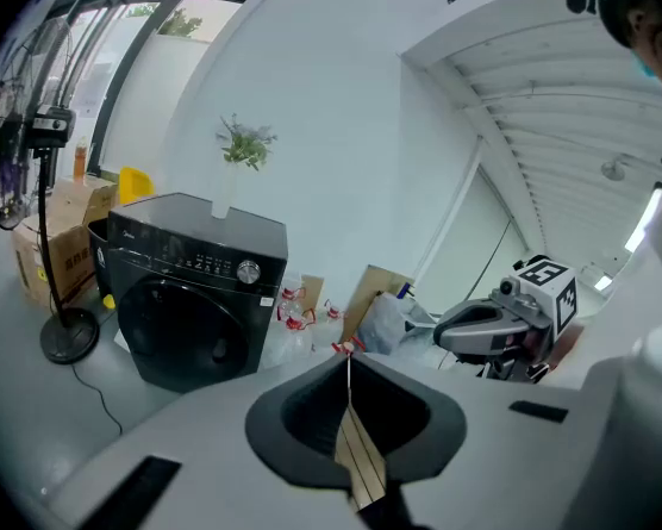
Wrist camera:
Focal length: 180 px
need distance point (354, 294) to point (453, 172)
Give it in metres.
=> 1.5 metres
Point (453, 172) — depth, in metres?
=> 1.4 metres
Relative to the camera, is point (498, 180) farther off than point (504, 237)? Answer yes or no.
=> no
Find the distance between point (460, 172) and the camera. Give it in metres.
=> 1.4 metres
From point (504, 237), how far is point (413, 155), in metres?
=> 2.6 metres
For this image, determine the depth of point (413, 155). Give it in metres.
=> 1.2 metres
